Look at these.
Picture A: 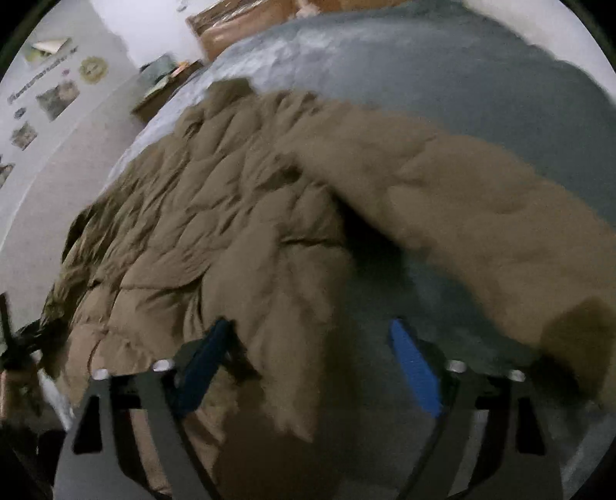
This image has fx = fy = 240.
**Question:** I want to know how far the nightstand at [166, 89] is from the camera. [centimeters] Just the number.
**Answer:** 124.2

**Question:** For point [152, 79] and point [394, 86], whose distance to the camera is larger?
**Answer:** point [152, 79]

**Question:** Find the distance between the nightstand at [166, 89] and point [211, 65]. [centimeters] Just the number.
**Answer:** 51.7

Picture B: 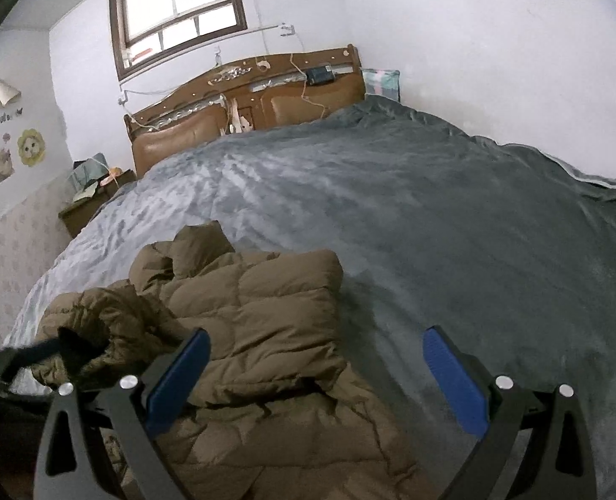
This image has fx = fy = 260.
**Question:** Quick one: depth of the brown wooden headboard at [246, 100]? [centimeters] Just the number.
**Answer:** 151.3

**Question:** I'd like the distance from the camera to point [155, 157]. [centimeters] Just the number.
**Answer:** 154.0

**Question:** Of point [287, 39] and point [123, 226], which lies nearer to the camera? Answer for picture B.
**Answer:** point [123, 226]

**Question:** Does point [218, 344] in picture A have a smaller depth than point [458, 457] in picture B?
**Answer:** yes

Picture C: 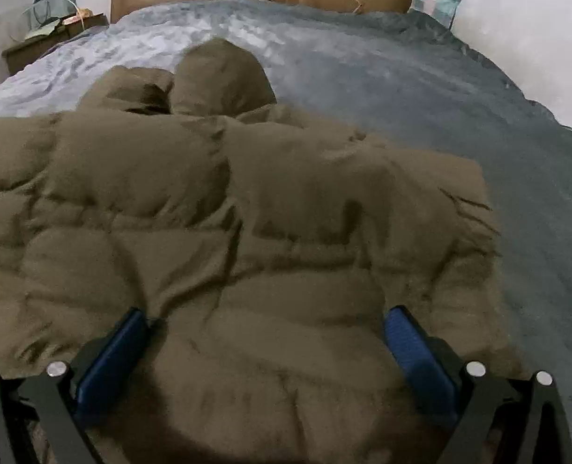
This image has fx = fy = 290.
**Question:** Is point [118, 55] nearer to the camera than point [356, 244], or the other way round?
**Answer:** point [356, 244]

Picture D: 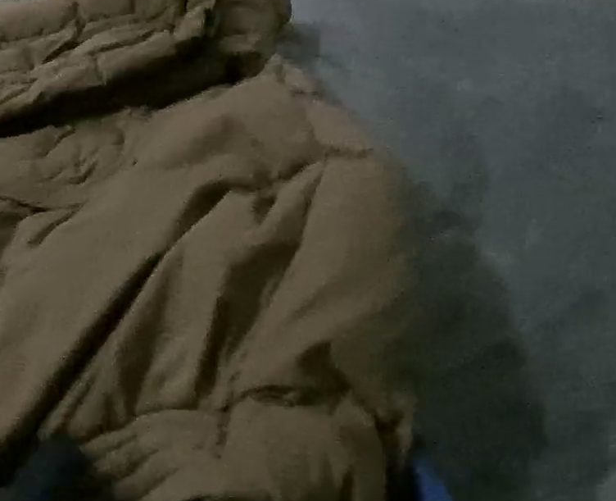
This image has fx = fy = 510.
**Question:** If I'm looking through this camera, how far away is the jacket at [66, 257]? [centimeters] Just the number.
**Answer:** 17.4

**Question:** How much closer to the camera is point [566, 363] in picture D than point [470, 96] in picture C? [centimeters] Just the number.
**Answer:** 25.5

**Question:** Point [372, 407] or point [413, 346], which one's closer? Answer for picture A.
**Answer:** point [413, 346]

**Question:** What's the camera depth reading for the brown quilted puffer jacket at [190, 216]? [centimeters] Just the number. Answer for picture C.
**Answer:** 13.0

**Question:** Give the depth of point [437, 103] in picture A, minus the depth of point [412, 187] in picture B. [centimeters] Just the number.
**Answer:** -26.2

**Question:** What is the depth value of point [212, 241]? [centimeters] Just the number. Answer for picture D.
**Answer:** 16.8

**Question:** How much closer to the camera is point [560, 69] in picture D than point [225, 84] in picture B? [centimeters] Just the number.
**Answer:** 110.5

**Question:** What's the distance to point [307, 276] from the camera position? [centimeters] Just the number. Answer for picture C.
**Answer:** 12.6

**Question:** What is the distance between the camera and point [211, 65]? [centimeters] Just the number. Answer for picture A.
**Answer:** 105.8

